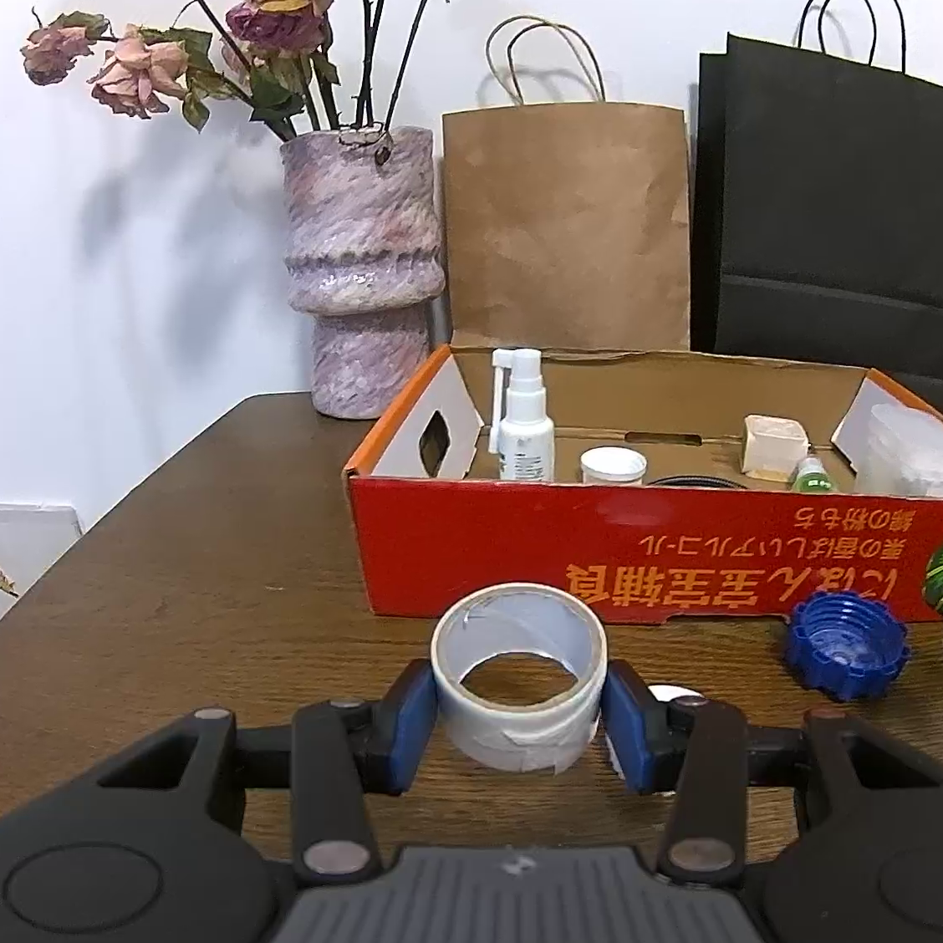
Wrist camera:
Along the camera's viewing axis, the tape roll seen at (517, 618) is 167 mm out.
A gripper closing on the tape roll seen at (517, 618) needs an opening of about 39 mm.
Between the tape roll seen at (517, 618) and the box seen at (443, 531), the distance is 93 mm.
